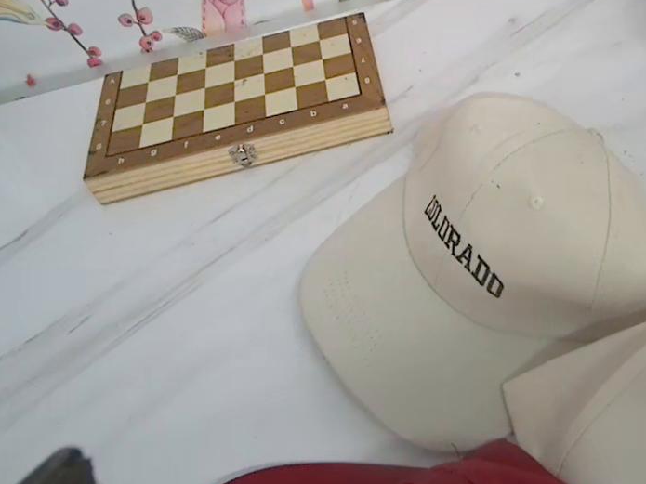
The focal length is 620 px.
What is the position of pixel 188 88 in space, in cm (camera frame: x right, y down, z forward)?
(-11.1, -12.3, 53.2)

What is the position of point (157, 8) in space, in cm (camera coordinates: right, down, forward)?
(-16.3, -22.1, 62.6)

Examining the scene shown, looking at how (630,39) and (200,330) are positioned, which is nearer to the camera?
(200,330)

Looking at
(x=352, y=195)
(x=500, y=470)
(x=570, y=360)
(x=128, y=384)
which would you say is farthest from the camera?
(x=352, y=195)

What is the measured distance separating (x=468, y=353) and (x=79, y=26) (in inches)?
19.32

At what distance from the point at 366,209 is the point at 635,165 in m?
0.197

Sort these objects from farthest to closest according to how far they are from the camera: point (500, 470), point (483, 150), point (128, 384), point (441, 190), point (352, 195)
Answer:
point (352, 195) → point (128, 384) → point (441, 190) → point (483, 150) → point (500, 470)

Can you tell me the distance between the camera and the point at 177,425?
0.414 metres

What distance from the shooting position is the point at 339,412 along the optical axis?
1.281 feet

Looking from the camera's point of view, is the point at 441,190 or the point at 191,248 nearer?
the point at 441,190

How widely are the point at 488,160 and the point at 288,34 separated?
269 mm

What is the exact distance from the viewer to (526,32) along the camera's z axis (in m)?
0.523

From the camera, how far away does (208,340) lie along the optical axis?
439 mm

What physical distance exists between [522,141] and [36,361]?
13.60 inches

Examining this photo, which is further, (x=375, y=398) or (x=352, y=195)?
(x=352, y=195)

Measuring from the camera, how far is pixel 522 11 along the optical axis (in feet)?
1.766

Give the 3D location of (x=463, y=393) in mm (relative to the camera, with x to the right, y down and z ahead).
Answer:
(82, 78, 367)

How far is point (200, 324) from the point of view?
446 millimetres

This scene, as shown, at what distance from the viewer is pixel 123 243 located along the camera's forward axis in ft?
1.640

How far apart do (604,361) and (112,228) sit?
367 millimetres

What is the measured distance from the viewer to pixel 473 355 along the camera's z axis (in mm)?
371

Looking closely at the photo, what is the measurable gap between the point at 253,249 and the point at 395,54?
21.2 centimetres

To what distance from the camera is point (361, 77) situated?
49.3 centimetres
